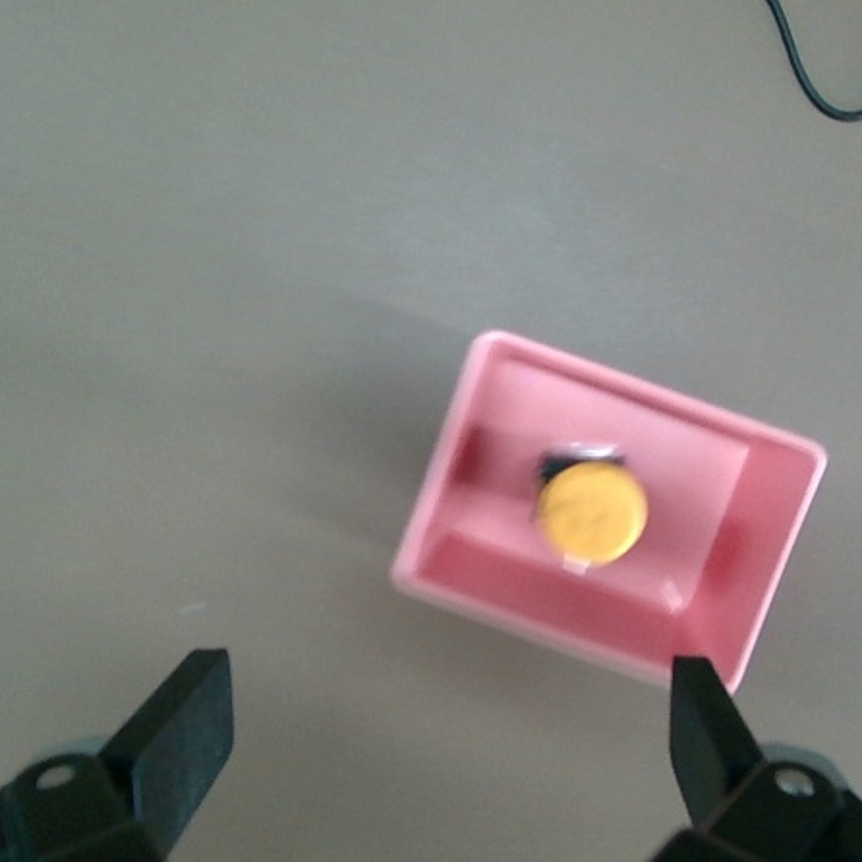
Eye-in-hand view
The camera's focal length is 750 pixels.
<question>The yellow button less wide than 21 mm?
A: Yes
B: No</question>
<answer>B</answer>
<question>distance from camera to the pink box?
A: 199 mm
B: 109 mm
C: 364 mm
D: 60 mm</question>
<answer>C</answer>
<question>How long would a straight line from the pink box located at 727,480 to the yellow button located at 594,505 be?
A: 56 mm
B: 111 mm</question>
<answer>B</answer>
